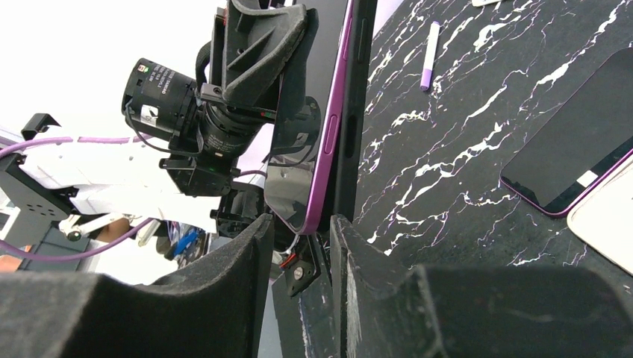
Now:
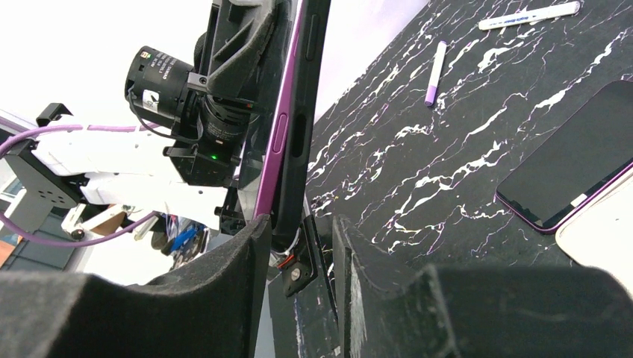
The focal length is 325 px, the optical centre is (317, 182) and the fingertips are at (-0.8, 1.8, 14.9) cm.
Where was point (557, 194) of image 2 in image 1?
[566, 174]
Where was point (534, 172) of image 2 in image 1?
[540, 152]
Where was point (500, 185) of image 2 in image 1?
[504, 168]
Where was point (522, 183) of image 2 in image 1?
[527, 164]
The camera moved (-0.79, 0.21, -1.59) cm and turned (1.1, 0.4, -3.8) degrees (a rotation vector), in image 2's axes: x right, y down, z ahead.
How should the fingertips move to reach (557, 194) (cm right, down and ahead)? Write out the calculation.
In image 1: (566, 174)
Lens distortion: small
With the camera's turn undone = (566, 174) rotated by (-1.1, -0.4, 3.8) degrees = (562, 197)
Shift in x = 562 - 557 = 5 px, too small to triangulate
Estimated depth: about 28.1 cm
Right of the camera: about 21.1 cm
Down from the camera: about 1.0 cm
Offset = (right, down, depth) - fingertips = (21.1, 1.0, 28.1) - (-0.8, 1.8, 14.9) = (21.9, -0.8, 13.2) cm
Between the fingers? no
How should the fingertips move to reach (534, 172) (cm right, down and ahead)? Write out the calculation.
In image 1: (540, 152)
Lens distortion: small
With the camera's turn undone = (540, 152) rotated by (-1.1, -0.4, 3.8) degrees = (538, 173)
Shift in x = 538 - 534 = 4 px, too small to triangulate
Estimated depth: about 30.6 cm
Right of the camera: about 20.8 cm
Down from the camera: about -0.9 cm
Offset = (right, down, depth) - fingertips = (20.8, -0.9, 30.6) - (-0.8, 1.8, 14.9) = (21.6, -2.7, 15.7) cm
Between the fingers? no
